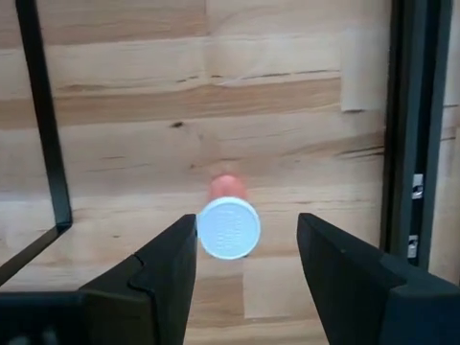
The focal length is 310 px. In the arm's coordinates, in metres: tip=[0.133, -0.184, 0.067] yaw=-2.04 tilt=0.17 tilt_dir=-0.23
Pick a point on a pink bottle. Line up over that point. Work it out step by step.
Pink bottle: pixel (229, 223)
Going straight down, the gripper lands at: (251, 213)
Gap right in the image ≈ -0.009 m
Gap up in the image ≈ -0.005 m
Image right, in the arm's axes = (cos(yaw), sin(yaw)) = (cos(-2.04), sin(-2.04)) = (-0.452, -0.892)
Image up, in the arm's axes = (-sin(yaw), cos(yaw)) = (0.892, -0.452)
Move = gap right × image right + gap up × image up = -0.009 × (-0.452, -0.892) + (-0.005) × (0.892, -0.452) = (0.000, 0.010) m
Target = tip + move = (0.133, -0.184) + (0.000, 0.010) = (0.133, -0.174) m
Distance to move = √(0.000² + 0.010²) = 0.010 m
Lined up already (within 0.02 m)? 0.010 < 0.02, so yes
